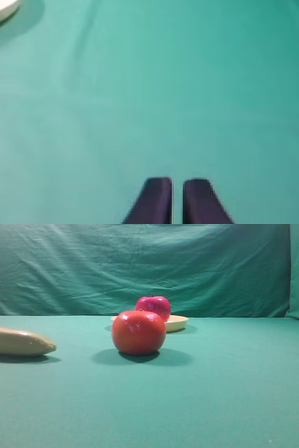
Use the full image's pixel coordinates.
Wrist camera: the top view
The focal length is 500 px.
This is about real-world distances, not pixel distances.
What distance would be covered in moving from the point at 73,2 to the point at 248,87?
21.4 centimetres

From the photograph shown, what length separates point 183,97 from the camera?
0.434m

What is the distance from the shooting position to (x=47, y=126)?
40.0 centimetres

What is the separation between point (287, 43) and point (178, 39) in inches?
4.44

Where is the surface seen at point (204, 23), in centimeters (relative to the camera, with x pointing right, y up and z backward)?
(5.8, 9.3, -51.8)

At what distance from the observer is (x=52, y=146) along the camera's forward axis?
38.6 centimetres

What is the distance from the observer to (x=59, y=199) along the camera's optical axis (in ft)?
1.152

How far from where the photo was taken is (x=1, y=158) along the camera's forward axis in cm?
37.4

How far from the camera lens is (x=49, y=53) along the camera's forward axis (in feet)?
1.529

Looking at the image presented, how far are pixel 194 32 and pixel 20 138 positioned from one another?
0.210m

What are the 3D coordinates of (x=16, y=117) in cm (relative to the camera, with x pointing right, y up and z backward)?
(-10.5, -0.4, -40.5)

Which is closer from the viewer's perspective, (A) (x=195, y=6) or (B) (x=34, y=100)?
(B) (x=34, y=100)

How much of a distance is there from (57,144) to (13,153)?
0.032m

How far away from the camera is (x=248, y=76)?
46.0cm

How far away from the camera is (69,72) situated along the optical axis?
449 millimetres

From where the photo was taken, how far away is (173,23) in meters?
0.514

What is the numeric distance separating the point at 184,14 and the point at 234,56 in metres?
0.084

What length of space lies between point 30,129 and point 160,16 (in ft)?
0.652

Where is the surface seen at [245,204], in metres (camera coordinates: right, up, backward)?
(0.068, -0.065, -0.356)
